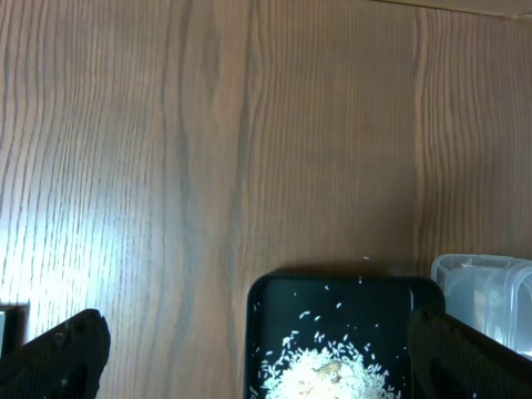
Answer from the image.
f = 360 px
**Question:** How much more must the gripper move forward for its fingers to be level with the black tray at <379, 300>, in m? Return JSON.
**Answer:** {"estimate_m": 0.217}

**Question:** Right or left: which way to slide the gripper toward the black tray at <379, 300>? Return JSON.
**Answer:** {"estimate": "right"}

